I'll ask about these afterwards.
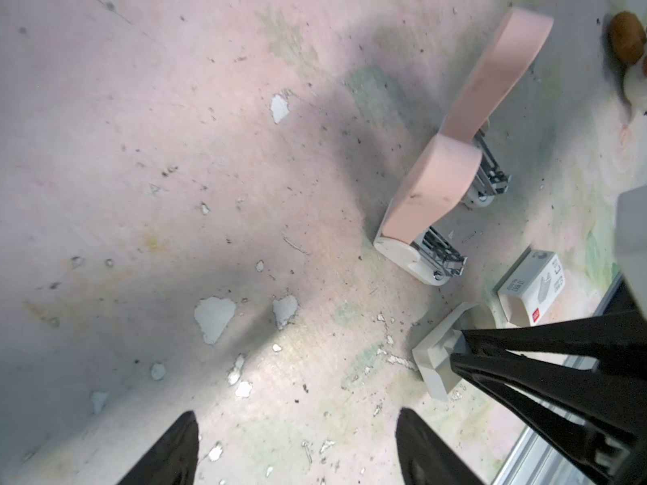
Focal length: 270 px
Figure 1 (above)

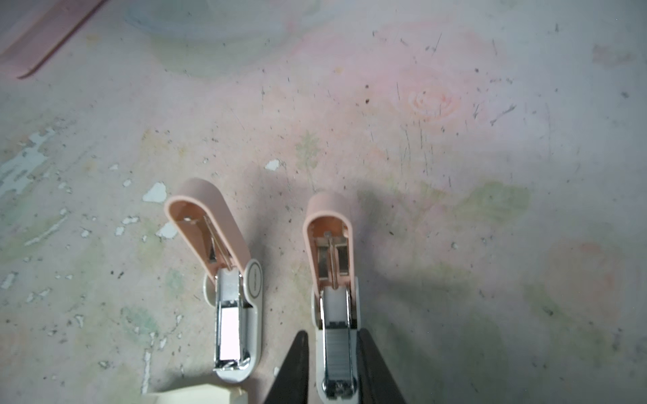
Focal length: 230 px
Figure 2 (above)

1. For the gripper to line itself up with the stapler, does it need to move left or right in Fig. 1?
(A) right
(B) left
A
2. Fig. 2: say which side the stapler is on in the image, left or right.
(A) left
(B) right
A
